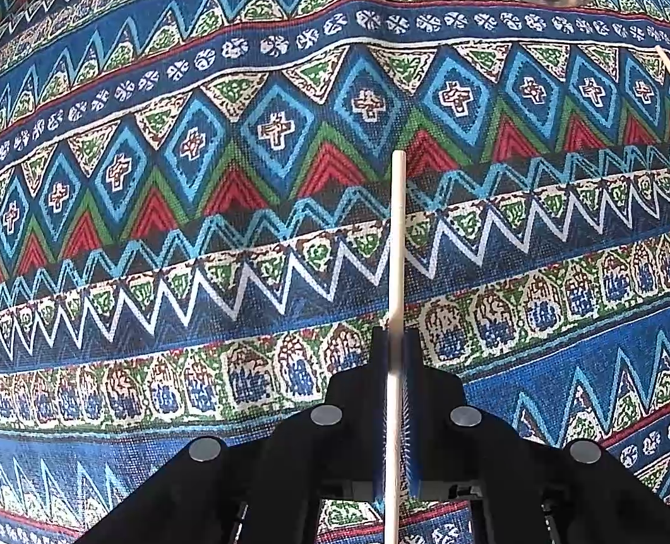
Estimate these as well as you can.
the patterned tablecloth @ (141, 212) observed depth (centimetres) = 17.1
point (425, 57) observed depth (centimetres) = 16.8
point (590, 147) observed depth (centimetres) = 15.9
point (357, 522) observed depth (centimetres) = 15.2
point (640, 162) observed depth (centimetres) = 15.6
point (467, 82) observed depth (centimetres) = 16.6
